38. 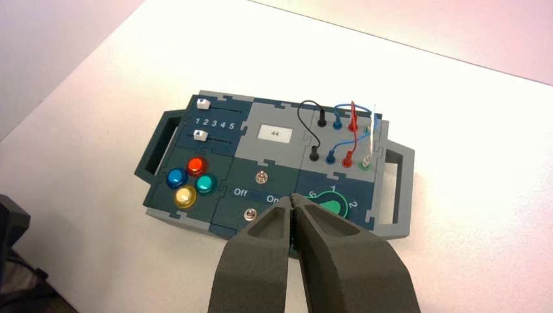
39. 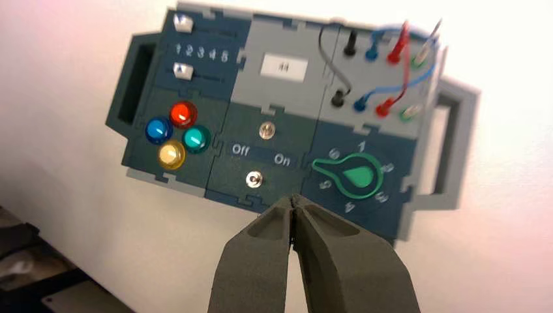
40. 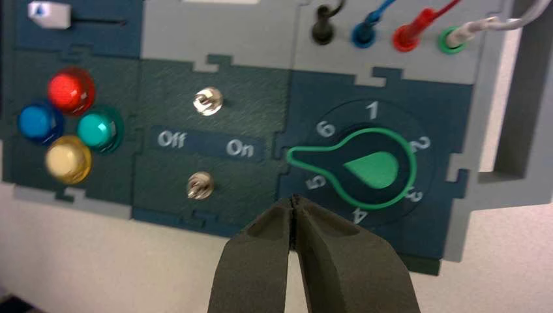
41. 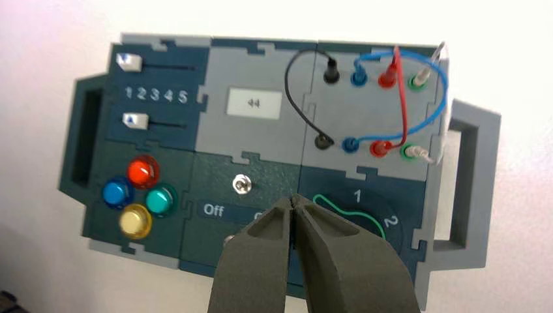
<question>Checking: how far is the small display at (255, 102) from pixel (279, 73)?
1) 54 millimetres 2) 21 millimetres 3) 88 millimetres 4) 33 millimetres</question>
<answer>4</answer>
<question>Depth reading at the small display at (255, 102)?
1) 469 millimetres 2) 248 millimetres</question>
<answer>2</answer>
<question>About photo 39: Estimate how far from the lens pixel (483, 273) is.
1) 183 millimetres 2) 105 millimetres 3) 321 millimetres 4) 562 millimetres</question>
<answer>3</answer>
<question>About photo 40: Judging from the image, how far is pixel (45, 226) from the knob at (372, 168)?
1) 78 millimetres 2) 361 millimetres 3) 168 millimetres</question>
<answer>2</answer>
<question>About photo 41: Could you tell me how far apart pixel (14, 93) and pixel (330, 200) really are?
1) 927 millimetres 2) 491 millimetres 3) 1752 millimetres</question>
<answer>2</answer>
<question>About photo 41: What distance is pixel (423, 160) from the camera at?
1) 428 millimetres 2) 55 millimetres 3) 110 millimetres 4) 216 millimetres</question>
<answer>4</answer>
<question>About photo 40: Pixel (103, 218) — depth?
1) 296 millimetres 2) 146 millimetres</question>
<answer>1</answer>
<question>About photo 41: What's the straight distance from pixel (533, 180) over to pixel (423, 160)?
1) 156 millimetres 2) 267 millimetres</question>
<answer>1</answer>
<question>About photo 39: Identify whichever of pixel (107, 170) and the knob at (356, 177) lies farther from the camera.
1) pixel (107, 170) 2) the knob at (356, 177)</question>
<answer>1</answer>
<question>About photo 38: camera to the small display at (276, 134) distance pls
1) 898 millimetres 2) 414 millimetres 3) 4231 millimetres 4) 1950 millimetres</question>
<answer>2</answer>
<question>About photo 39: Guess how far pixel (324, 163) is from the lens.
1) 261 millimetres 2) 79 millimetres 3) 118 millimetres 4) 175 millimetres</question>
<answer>1</answer>
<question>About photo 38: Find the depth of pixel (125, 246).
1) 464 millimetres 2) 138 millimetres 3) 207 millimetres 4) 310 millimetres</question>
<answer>1</answer>
